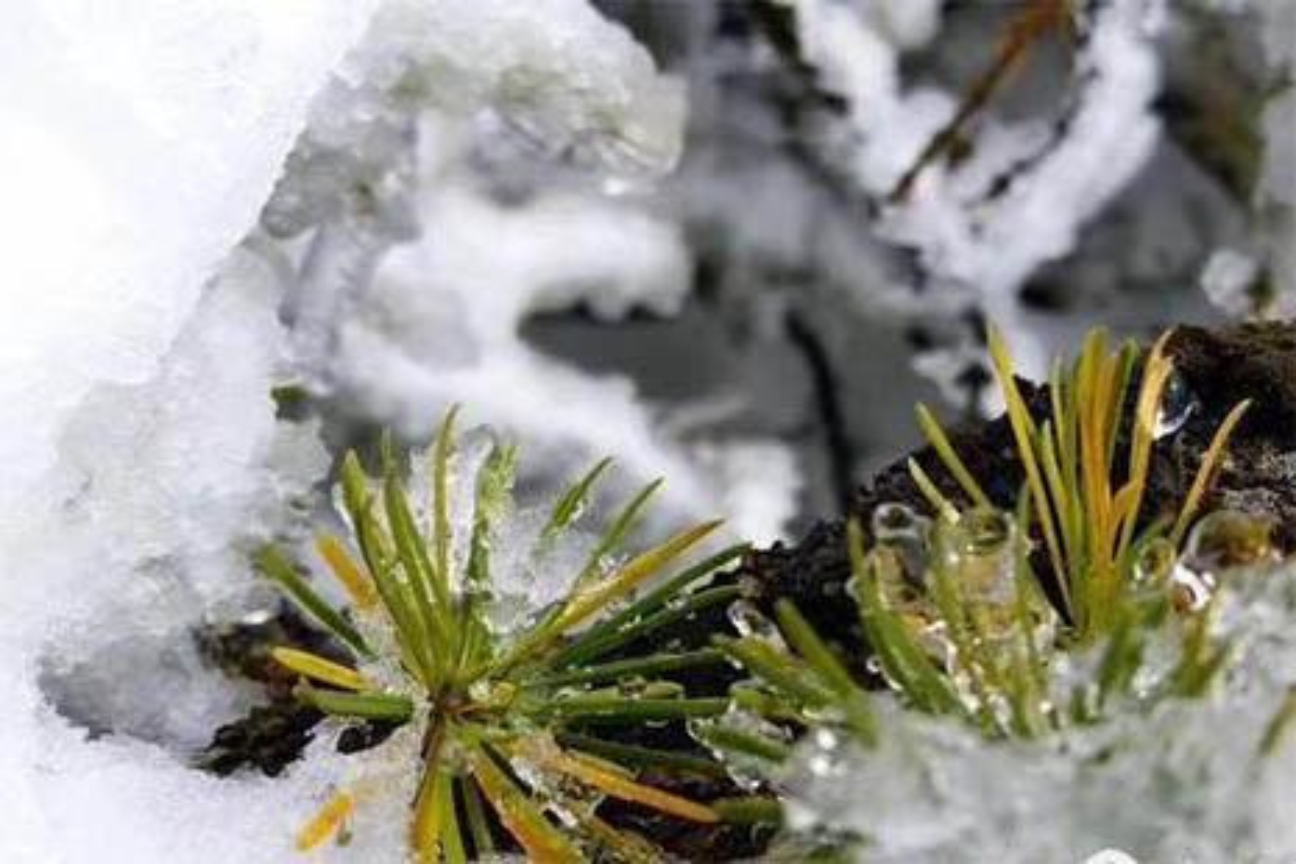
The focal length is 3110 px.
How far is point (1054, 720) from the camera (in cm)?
24.1
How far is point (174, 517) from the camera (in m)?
0.313
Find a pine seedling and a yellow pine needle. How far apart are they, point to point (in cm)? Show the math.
Pine seedling: pixel (1088, 469), depth ≈ 26.0 cm
Yellow pine needle: pixel (1027, 455), depth ≈ 26.1 cm
Offset across the image ≈ 0.5 cm
Depth offset = 26.1 − 26.0 = 0.1 cm
Distance = √(offset across the image² + depth offset²) = √(0.5² + 0.1²) = 0.5 cm
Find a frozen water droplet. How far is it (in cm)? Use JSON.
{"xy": [982, 553], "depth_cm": 24.9}
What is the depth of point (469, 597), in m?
0.266
